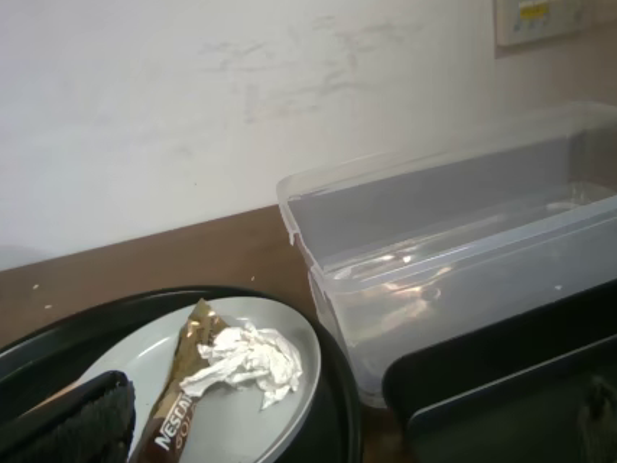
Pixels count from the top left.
How far ahead, along the approach direction, is the round black tray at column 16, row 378 from the gripper fingers? (Unit: metres) -> 0.232 metres along the approach axis.
What's the left-right separation from the fingertips to the round black tray? (Unit: metres) -> 0.289 metres to the left to line up with the round black tray.
